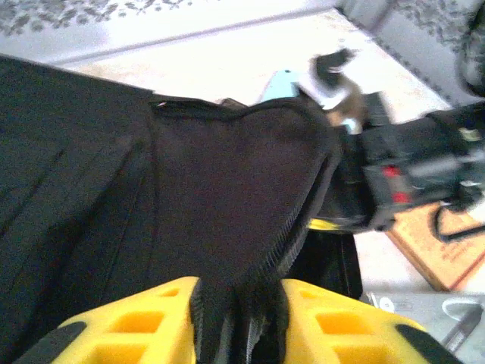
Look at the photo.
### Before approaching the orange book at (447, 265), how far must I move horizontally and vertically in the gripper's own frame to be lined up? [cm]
right 24.8cm and down 16.9cm

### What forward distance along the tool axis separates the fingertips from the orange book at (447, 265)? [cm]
20.7cm

